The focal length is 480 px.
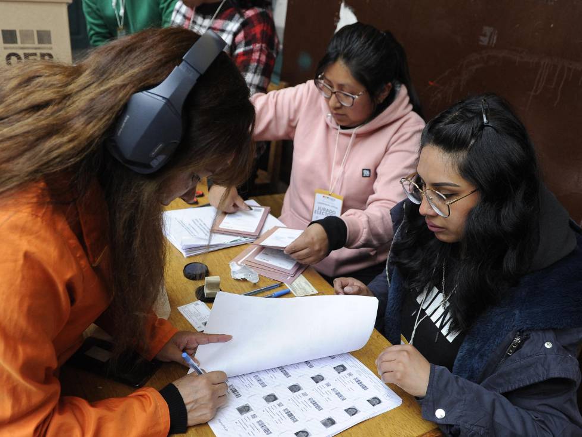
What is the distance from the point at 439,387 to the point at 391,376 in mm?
101

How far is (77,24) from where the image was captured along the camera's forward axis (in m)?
6.01

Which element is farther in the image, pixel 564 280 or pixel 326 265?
pixel 326 265

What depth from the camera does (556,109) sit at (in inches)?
70.5

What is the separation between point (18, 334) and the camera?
677 millimetres

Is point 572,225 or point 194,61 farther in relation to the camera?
point 572,225

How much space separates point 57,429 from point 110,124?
49cm

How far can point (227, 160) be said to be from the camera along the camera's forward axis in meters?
0.89

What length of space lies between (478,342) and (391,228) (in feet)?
2.25

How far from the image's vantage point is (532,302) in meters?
1.12

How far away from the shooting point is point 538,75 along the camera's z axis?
1.82 meters

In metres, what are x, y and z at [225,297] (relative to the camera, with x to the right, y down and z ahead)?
(-0.16, 0.19, 1.18)

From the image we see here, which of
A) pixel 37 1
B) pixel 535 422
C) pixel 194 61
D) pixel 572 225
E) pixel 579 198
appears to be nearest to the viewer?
pixel 194 61

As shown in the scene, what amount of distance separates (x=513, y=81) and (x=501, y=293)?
1106 millimetres

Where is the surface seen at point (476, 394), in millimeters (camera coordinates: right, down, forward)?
(394, 373, 1023)

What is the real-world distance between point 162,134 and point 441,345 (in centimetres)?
98

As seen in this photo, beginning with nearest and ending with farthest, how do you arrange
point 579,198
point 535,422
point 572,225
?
1. point 535,422
2. point 572,225
3. point 579,198

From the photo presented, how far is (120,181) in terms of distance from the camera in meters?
0.83

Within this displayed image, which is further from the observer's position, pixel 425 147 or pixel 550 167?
pixel 550 167

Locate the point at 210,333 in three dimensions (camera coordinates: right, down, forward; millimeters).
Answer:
(-191, 272, 1131)

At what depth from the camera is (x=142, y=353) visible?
3.51 feet

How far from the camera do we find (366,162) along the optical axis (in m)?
1.95

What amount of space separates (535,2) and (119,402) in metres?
1.90
